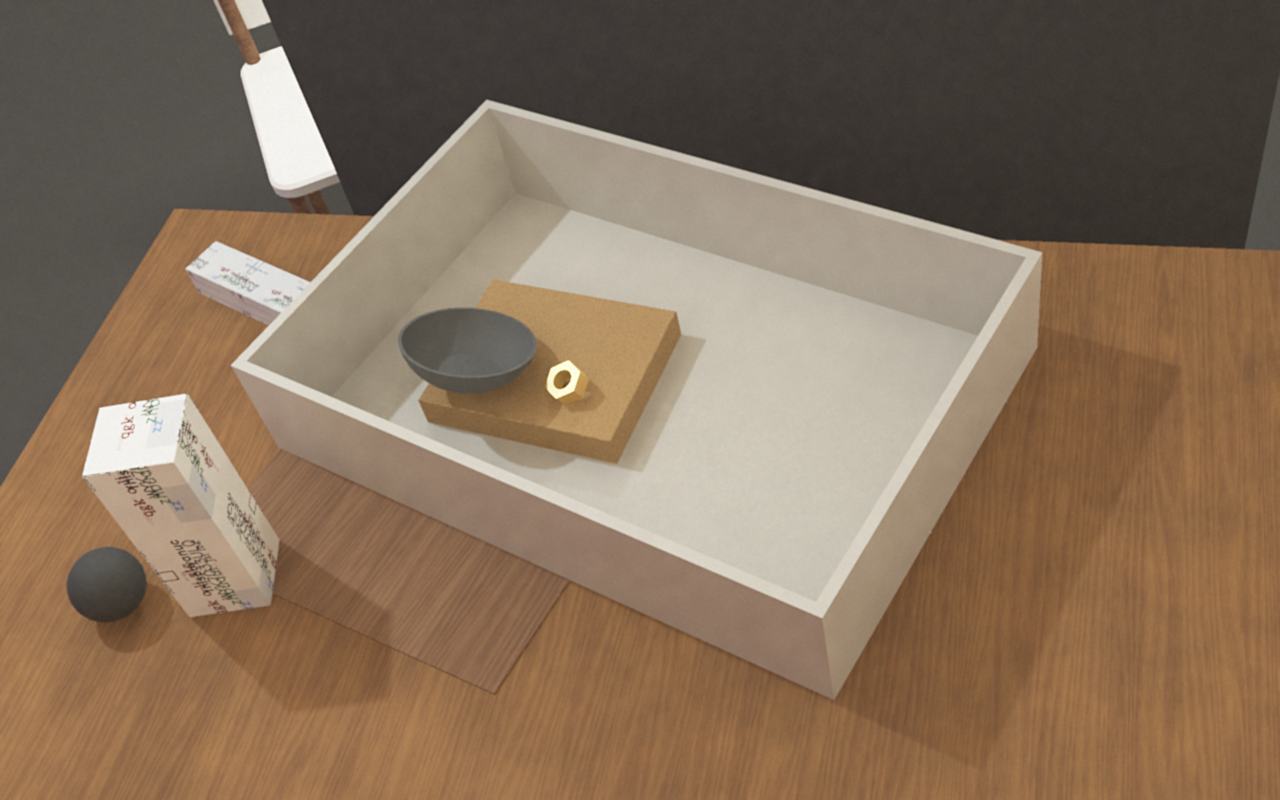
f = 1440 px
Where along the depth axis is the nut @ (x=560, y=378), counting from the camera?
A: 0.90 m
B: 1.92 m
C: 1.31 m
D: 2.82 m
C
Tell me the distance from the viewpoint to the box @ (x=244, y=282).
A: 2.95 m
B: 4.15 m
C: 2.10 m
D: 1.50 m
D
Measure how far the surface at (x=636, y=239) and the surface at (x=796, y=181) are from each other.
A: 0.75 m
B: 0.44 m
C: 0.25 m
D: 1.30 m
B
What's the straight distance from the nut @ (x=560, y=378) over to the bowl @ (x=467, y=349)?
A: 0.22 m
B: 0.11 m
B
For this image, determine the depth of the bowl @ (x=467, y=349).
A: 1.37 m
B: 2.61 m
A
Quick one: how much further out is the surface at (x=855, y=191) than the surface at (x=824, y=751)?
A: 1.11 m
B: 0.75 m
B
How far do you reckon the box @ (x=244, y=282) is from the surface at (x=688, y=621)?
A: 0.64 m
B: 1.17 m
A
